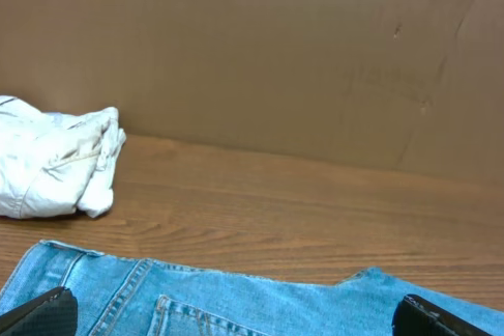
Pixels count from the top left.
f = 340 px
**With the jeans at pixel (173, 317) as the goal, is the required motion of the cream-white garment at pixel (7, 160) to the left or to the right in the image? Return JSON.**
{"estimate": "right"}

**In the image, going from the jeans at pixel (173, 317) to the cream-white garment at pixel (7, 160), is the direction up or down? Return JSON.**
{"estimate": "up"}

**Would the gripper's fingertips be past the cream-white garment at pixel (7, 160) after a 0.5 metres push forward? Return JSON.**
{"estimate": true}

